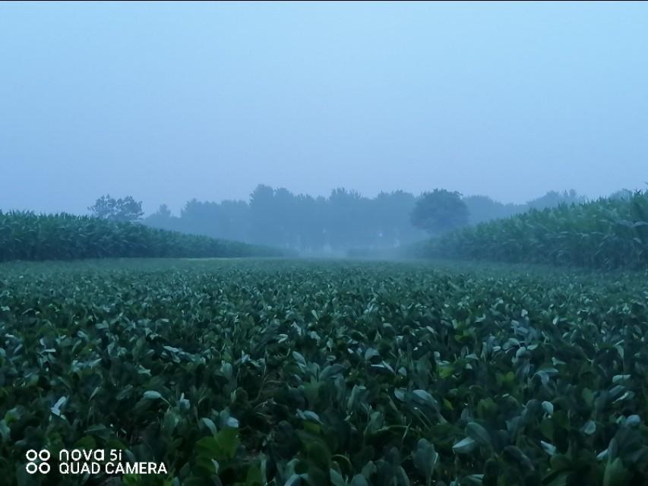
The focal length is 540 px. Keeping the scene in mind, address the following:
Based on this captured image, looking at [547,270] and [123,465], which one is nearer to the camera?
[123,465]

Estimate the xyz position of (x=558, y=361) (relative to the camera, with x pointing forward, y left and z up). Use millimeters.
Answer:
(2674, -1167, -591)

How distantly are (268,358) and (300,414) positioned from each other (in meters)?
1.13

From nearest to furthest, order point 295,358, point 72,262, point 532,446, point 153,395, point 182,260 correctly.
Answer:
point 532,446
point 153,395
point 295,358
point 72,262
point 182,260

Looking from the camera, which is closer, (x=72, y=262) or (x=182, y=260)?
(x=72, y=262)

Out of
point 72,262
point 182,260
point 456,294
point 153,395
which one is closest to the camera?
point 153,395

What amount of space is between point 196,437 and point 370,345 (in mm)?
1656

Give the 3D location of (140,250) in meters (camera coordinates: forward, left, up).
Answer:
(28.72, 9.77, -0.39)

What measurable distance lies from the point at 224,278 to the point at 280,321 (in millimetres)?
5535

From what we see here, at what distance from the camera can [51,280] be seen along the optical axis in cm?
838

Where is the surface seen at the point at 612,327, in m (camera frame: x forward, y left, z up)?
(3.68, -1.97, -0.58)

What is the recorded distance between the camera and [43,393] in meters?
2.36

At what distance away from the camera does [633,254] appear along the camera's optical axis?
13.9 metres

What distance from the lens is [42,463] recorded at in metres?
1.59

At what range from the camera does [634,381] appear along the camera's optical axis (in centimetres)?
227

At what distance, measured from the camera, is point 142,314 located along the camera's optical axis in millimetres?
4375

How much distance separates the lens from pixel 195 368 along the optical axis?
2.49 meters

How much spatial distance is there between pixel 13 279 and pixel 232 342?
6890mm

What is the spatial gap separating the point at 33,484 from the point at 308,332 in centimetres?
223

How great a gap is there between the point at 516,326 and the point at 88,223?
2417cm

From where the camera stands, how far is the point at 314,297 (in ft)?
19.1

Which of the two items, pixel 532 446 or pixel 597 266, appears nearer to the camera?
pixel 532 446

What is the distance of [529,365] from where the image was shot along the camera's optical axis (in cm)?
246
